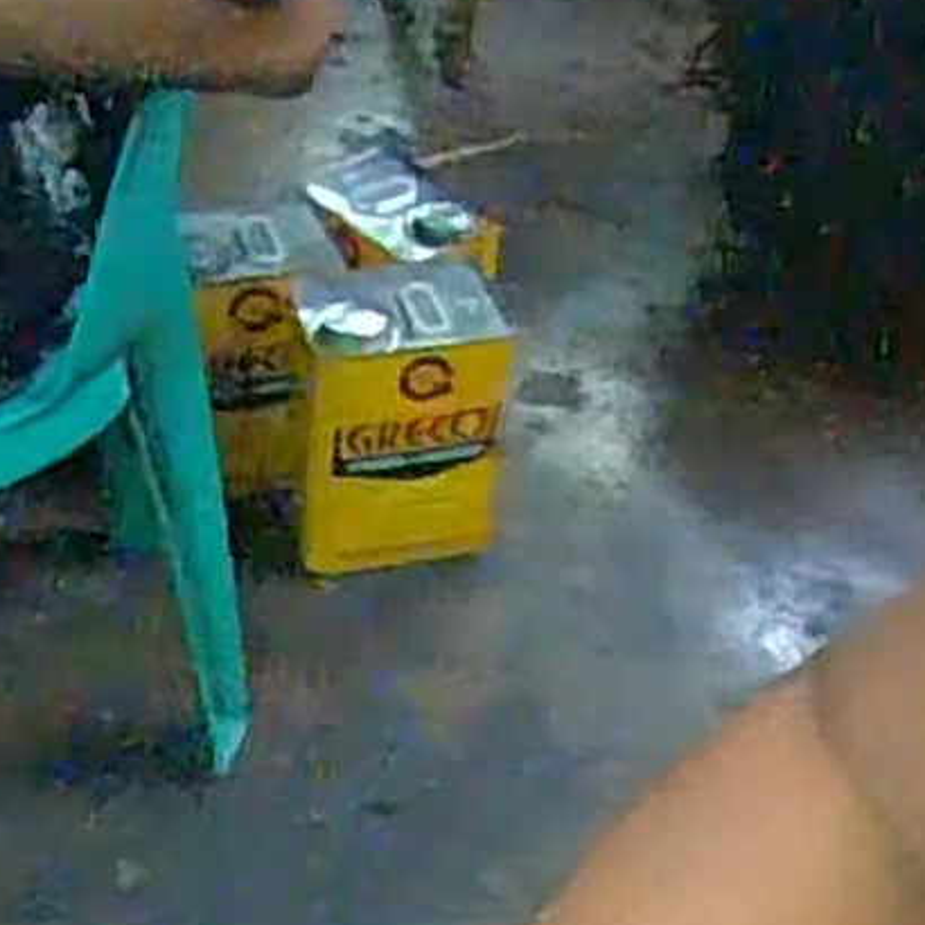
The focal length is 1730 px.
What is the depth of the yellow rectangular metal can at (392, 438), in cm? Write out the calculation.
Edge pixels: (404, 263), (404, 566)
True size: about 23.7 cm
Size in the image = 566 - 263 = 303 px
Distance = focal length * true size / size in the image = 1730 * 23.7 / 303 = 135.3 cm
